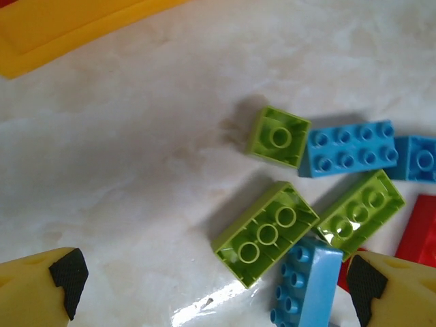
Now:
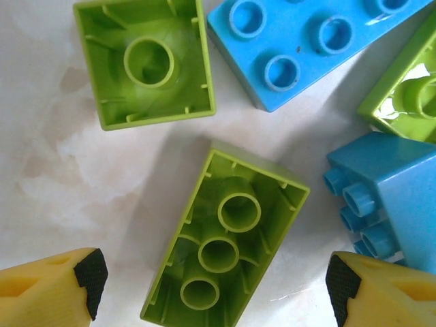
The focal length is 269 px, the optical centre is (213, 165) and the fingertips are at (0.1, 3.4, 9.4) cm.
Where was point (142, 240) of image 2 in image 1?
[215, 218]
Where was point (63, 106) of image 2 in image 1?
[213, 132]
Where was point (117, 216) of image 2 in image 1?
[209, 199]
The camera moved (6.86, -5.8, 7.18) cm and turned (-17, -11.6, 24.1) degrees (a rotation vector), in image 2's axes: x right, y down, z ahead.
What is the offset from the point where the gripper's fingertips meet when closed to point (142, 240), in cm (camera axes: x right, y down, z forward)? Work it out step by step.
Same point in image 1: (215, 218)
Lens distortion: small
Without the rotation = (215, 218) rotated by (17, 11.6, -24.1) degrees = (274, 123)
Shift in x = 274 - 142 = 132 px
Pixels from centre = 274 - 213 = 61 px
Depth = (focal length * move right - pixels from centre * move ahead) / shift = (269 * 6.86 - 61 * 7.18) / 132 = (1845.34 - 437.98) / 132 = 1407.36 / 132 = 10.7 cm
Right of the camera = (x - centre x) * depth / focal length = (142 - 213) * 10.7 / 269 = -2.8 cm
Down from the camera = (y - centre y) * depth / focal length = (240 - 165) * 10.7 / 269 = 3.0 cm
From the fingertips = (right, down, depth) - fingertips = (-2.8, 3.0, 10.7) - (0.1, 3.4, 9.4) = (-2.9, -0.4, 1.3) cm
Between the fingers? maybe
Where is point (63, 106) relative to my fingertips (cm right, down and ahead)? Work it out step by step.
Same point in image 1: (213, 132)
Lens distortion: small
Without the rotation = (213, 132) rotated by (17, 11.6, -24.1) degrees = (236, 38)
Shift in x = 236 - 63 = 173 px
Pixels from centre = 236 - 213 = 23 px
Depth = (focal length * move right - pixels from centre * move ahead) / shift = (269 * 6.86 - 23 * 7.18) / 173 = (1845.34 - 165.14) / 173 = 1680.2 / 173 = 9.7 cm
Right of the camera = (x - centre x) * depth / focal length = (63 - 213) * 9.7 / 269 = -5.4 cm
Down from the camera = (y - centre y) * depth / focal length = (106 - 165) * 9.7 / 269 = -2.1 cm
From the fingertips = (right, down, depth) - fingertips = (-5.4, -2.1, 9.7) - (0.1, 3.4, 9.4) = (-5.5, -5.5, 0.3) cm
Between the fingers? no
